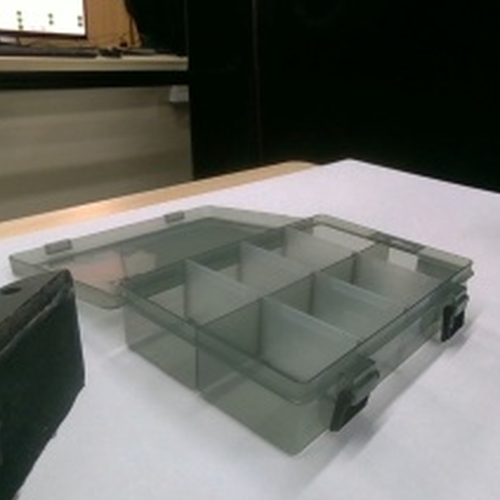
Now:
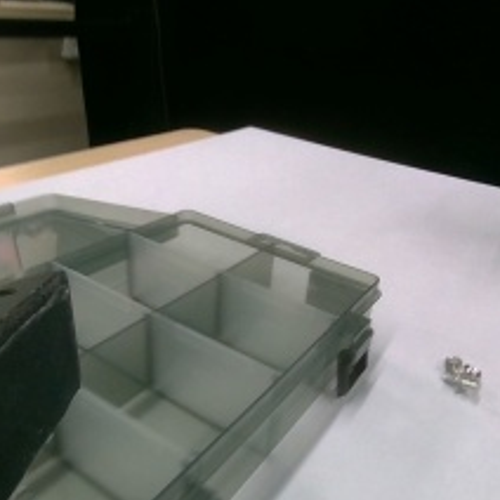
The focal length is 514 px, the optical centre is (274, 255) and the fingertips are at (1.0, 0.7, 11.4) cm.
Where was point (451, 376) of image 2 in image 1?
out of view
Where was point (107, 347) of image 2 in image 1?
[283, 293]
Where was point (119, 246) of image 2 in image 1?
[275, 237]
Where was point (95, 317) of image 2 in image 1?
[270, 276]
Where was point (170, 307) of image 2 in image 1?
[327, 270]
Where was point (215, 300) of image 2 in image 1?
[351, 272]
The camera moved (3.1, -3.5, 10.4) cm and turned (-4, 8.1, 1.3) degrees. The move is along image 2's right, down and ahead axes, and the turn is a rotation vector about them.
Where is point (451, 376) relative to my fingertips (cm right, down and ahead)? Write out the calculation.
Match in image 1: out of view, so can't triangulate
Depth ≈ 25.9 cm
Right of the camera = (x − centre x) × depth / focal length = (451 − 274) × 25.9 / 514 = 8.9 cm
Down from the camera = (y − centre y) × depth / focal length = (376 − 255) × 25.9 / 514 = 6.1 cm
From the fingertips = (right, down, depth) − fingertips = (8.9, 6.1, 25.9) − (1.0, 0.7, 11.4) = (7.9, 5.4, 14.5) cm
If I closed now, would that point be between the fingertips? no
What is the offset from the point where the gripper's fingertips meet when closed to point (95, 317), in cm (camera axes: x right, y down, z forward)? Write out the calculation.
Match in image 1: (270, 276)
Lens distortion: small
Without the rotation = (270, 276) rotated by (4, -8.1, -1.3) degrees = (197, 241)
Shift in x = 197 − 95 = 102 px
Pixels from centre = 197 − 274 = -77 px
Depth = (focal length × move right − pixels from centre × move ahead) / shift = (514 × 3.1 − (-77) × 10.4) / 102 = (1593.4 − (-800.8)) / 102 = 2394.2 / 102 = 23.5 cm
Right of the camera = (x − centre x) × depth / focal length = (95 − 274) × 23.5 / 514 = -8.2 cm
Down from the camera = (y − centre y) × depth / focal length = (317 − 255) × 23.5 / 514 = 2.8 cm
From the fingertips = (right, down, depth) − fingertips = (-8.2, 2.8, 23.5) − (1.0, 0.7, 11.4) = (-9.2, 2.1, 12.1) cm
If I closed now, would that point be between the fingertips? no
